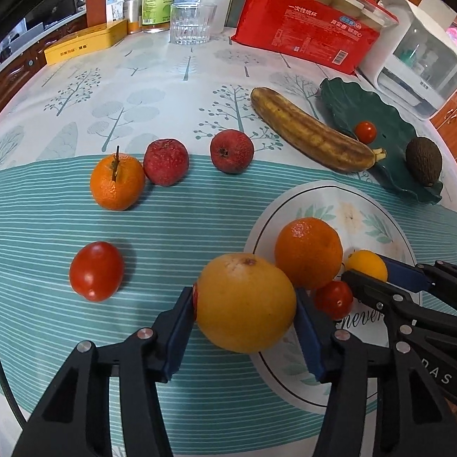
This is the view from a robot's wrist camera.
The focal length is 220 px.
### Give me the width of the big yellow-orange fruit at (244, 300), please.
The big yellow-orange fruit at (244, 300): about 4.9 centimetres.

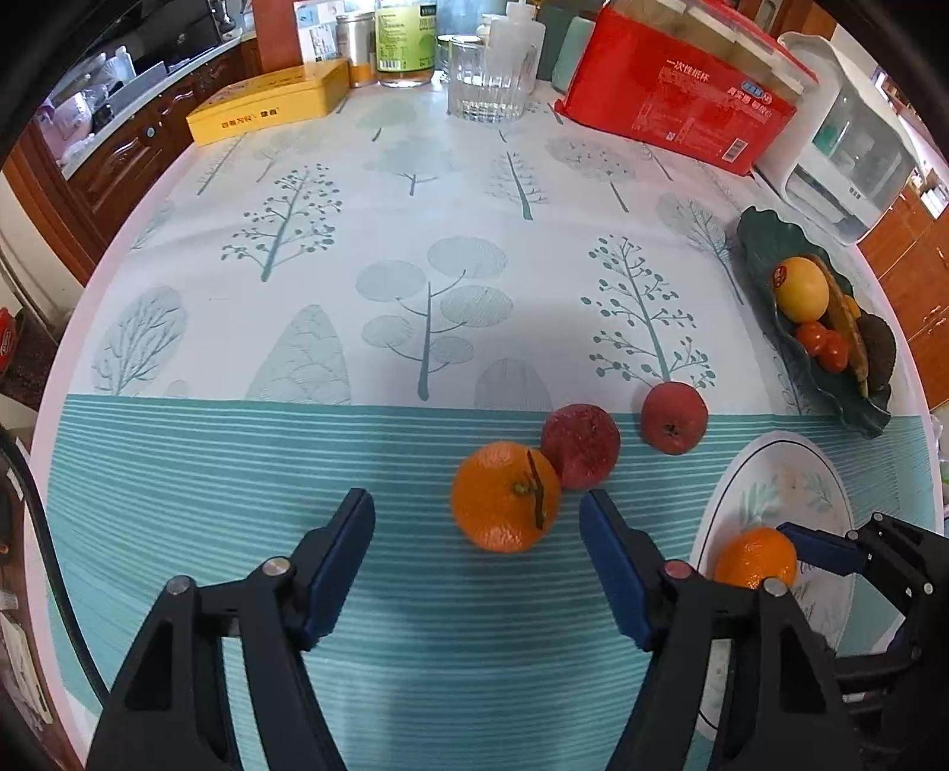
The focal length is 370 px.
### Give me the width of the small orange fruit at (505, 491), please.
The small orange fruit at (505, 491): about 3.7 centimetres.

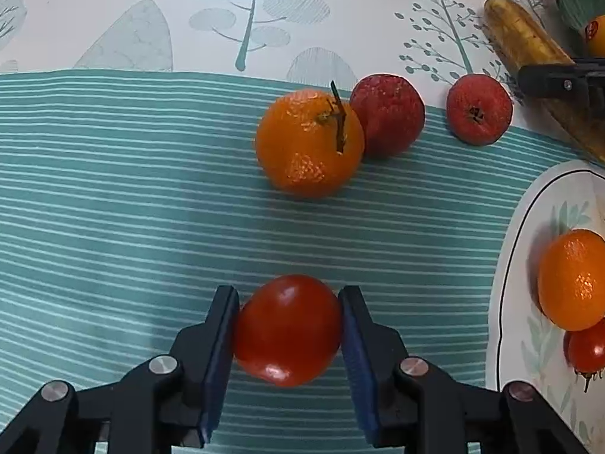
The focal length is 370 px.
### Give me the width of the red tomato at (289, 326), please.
The red tomato at (289, 326): about 3.1 centimetres.

